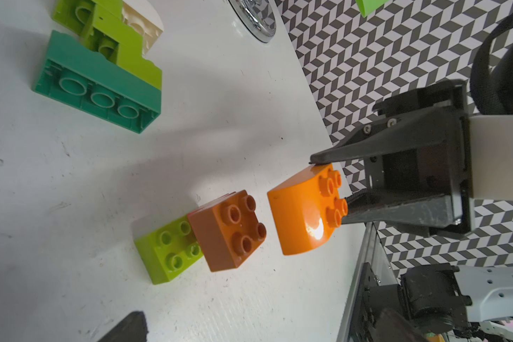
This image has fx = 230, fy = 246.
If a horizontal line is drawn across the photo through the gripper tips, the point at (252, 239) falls above it.
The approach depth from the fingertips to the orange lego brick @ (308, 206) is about 36 mm.
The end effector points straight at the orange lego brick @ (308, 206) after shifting 28 mm right and 26 mm up.
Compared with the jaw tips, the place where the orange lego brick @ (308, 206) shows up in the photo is higher.
